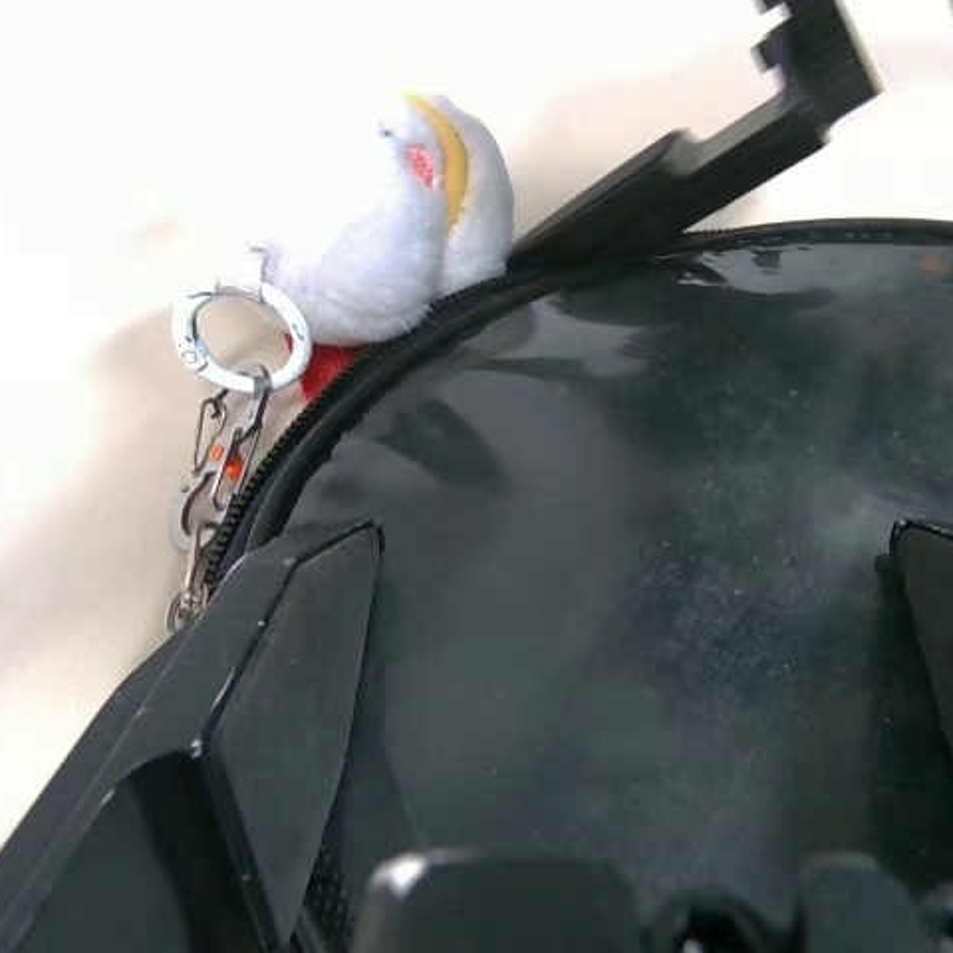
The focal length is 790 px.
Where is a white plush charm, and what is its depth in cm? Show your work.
Pixel: (398, 219)
Edge pixels: (325, 149), (427, 308)
Size in pixels = √((427 - 325)² + (308 - 149)²) = 189 px
Real size ≈ 3.1 cm
Depth = focal length × real size / size in pixels = 790 × 3.1 / 189 = 13.0 cm
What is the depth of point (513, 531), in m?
0.111
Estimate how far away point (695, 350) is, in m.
0.131
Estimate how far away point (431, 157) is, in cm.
13.9
